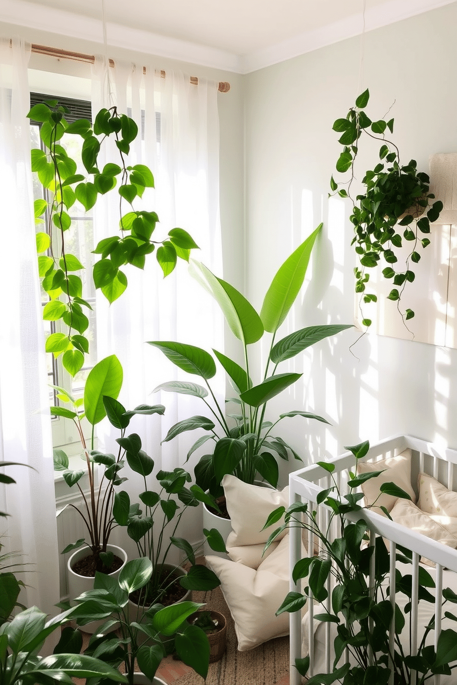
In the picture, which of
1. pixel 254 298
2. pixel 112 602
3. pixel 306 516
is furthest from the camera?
pixel 254 298

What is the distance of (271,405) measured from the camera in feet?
10.5

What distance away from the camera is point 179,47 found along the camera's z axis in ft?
9.12

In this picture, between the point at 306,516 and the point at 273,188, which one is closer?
the point at 306,516

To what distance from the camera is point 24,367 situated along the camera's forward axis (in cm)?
236

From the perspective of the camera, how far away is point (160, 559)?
2930 millimetres

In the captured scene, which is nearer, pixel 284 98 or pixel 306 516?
pixel 306 516

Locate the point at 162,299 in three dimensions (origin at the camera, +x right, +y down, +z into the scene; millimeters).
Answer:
(-308, -202, 2799)

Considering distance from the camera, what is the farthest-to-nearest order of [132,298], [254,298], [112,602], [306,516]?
[254,298]
[132,298]
[306,516]
[112,602]

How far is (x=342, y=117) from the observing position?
2.61 m

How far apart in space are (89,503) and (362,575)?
4.81 feet

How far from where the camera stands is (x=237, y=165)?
3154 millimetres

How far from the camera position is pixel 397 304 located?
7.97 ft

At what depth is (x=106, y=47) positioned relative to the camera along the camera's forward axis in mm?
2316

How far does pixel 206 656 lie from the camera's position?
1646mm

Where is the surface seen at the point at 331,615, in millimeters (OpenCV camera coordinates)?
(303, 806, 1757)

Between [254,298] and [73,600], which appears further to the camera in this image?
[254,298]

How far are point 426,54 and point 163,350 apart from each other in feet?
5.06

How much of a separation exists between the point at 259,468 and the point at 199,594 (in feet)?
2.26

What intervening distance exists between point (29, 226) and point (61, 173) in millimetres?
407

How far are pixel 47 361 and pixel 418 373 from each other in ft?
5.55

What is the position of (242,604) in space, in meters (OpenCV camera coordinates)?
(0.05, 1.02, 2.33)

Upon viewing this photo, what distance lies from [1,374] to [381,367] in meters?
1.55
